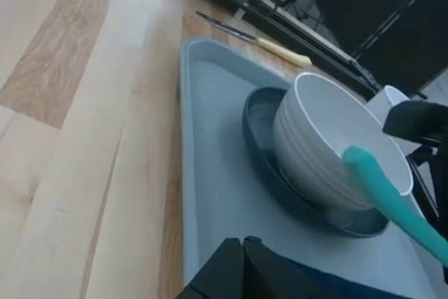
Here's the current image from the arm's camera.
Question: Moving the white bowl at x=334, y=130 which way, right or left, would make it more off-centre in the picture?
Answer: right

Question: Is the white bowl at x=334, y=130's pixel x-coordinate greater than half the image width?
Answer: yes

Question: For a person standing where the camera is and facing the same way, which hand, right or left, is farther from the dark round plate at x=362, y=224?
Answer: left

